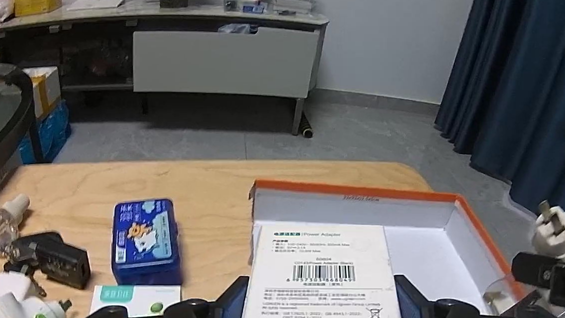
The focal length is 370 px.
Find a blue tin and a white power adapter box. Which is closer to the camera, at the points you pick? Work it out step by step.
Blue tin: at (144, 226), depth: about 29.6 cm
White power adapter box: at (322, 316), depth: about 12.1 cm
Compare the depths: 12.1 < 29.6
Closer: white power adapter box
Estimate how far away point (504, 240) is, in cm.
110.3
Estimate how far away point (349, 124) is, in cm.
160.0
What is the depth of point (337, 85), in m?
1.708
